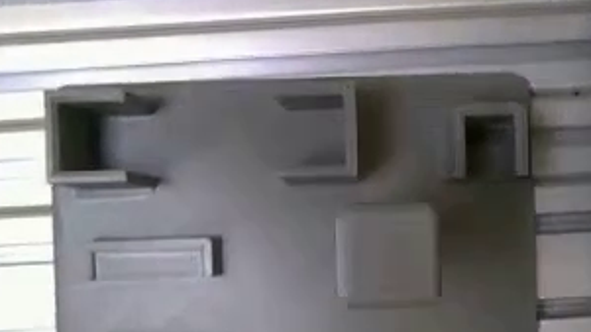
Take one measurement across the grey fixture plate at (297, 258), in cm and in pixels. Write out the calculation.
True span ~ 21.6 cm
Opposite edges: (58, 317), (535, 299)
Span in the image = sqrt((535 - 58)**2 + (317 - 299)**2) = 477 px
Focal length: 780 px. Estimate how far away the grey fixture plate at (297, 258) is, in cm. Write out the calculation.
Distance from the camera = focal length * true span / span in the image = 780 * 21.6 / 477 = 35.3 cm
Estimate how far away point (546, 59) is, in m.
0.356
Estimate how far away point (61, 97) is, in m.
0.310
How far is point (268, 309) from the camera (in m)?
0.348
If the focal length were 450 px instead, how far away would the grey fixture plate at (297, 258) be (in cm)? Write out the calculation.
Distance from the camera = focal length * true span / span in the image = 450 * 21.6 / 477 = 20.4 cm
